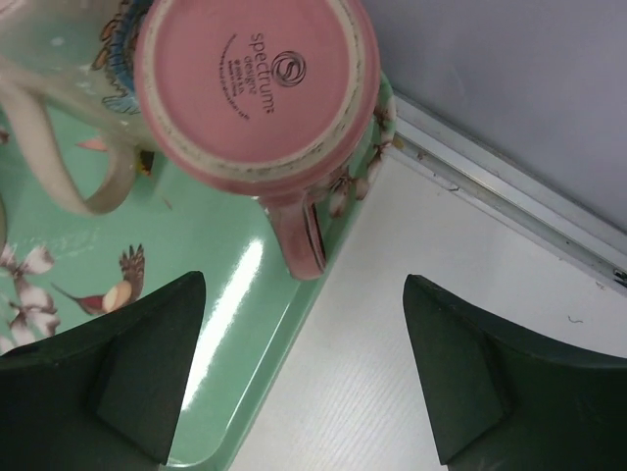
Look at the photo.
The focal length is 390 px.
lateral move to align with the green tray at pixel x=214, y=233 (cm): 6.0 left
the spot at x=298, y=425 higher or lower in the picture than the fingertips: lower
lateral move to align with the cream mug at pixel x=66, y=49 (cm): 8.1 left
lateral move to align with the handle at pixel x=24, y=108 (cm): 10.8 left
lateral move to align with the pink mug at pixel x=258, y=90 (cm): 1.5 left
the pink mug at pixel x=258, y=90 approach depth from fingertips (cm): 4.0
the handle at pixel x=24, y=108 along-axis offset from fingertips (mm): 50
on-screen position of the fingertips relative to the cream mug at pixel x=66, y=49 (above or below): below
